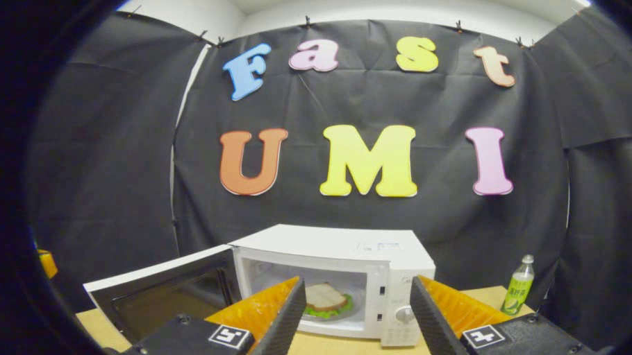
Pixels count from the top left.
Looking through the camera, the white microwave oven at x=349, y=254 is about 39.7 cm away.
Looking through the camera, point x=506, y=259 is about 55.9 cm away.
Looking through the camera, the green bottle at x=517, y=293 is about 29.5 cm away.
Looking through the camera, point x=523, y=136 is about 58.6 cm away.
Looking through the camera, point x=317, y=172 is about 81.6 cm away.
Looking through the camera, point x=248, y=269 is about 43.4 cm away.
